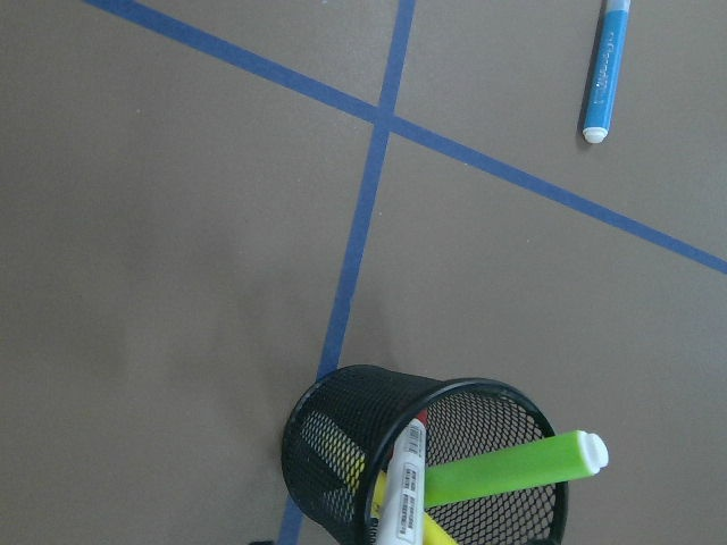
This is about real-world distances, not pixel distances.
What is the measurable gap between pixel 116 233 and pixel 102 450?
0.093 meters

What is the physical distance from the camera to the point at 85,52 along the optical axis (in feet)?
0.755

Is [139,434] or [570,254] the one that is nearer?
[139,434]

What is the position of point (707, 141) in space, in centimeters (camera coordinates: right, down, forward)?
(27.2, -10.6, 41.6)

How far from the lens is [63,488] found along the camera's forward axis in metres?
0.217

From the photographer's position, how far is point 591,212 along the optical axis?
356 millimetres

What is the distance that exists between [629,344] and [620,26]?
0.220 m

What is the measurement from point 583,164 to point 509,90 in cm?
7.4

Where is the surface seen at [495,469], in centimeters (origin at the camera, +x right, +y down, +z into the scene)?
(5.0, 7.4, 19.9)

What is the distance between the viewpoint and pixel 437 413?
10.74 inches

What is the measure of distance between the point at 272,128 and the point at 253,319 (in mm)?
96

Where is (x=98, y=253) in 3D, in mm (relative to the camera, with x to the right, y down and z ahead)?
(-115, -9, 228)

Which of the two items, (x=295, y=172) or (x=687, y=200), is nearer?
(x=295, y=172)

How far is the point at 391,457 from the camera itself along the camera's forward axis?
192mm

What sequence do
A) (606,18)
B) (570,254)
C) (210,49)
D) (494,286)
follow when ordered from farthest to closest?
1. (606,18)
2. (570,254)
3. (494,286)
4. (210,49)

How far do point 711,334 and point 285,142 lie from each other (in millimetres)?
355

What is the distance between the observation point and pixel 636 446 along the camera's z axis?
14.26 inches

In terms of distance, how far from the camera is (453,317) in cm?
30.4

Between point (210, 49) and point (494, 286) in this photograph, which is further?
point (494, 286)

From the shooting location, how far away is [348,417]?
21.9cm

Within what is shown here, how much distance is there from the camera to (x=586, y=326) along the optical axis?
1.143 ft

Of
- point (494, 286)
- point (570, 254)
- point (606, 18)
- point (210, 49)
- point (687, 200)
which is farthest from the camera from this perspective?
point (687, 200)

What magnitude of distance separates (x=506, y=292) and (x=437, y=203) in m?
0.070
